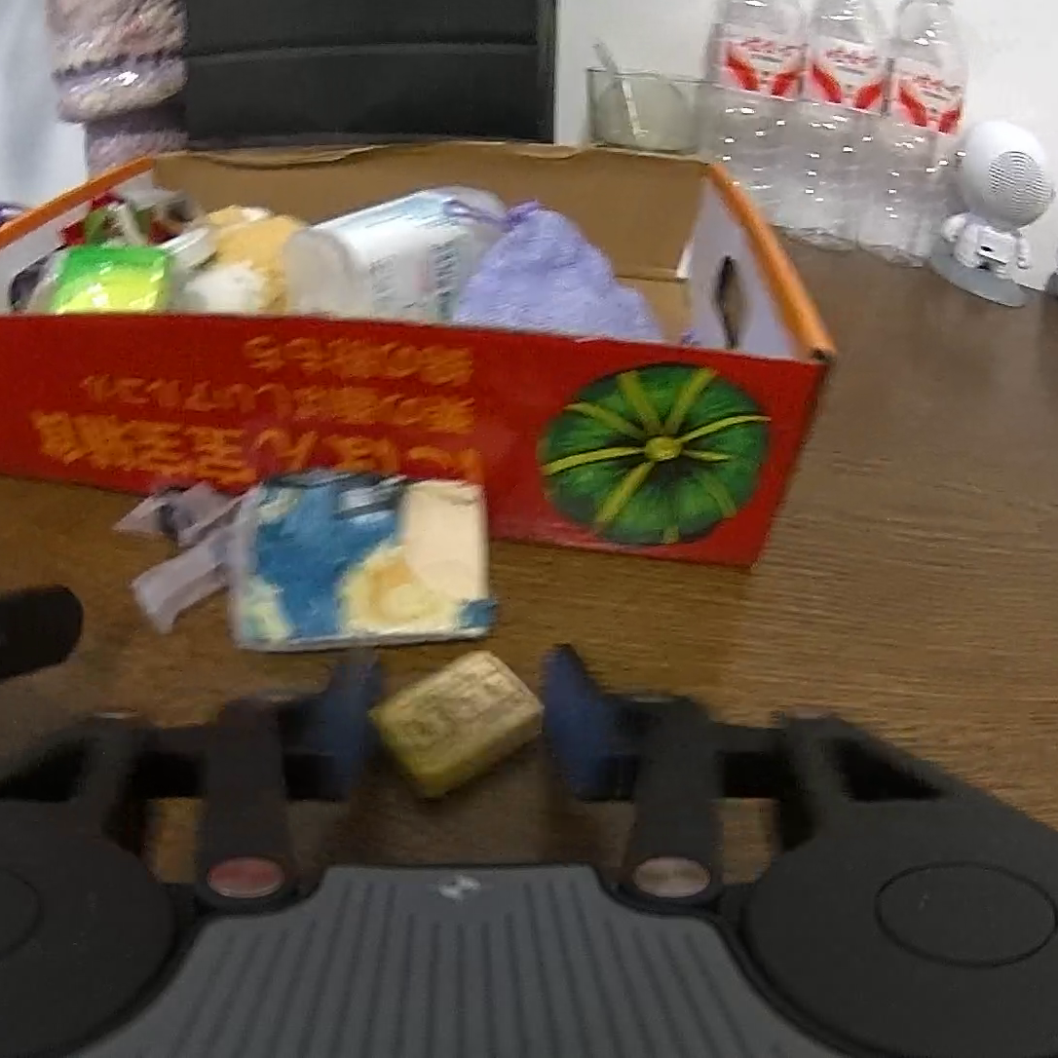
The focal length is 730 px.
Q: How far is the half-full red box located at (283, 423) from me, looking through this camera?
A: 192 mm
Q: Find the table and give the pixel.
A: (995, 571)
Q: Locate a small yellow-brown block with one point.
A: (459, 722)
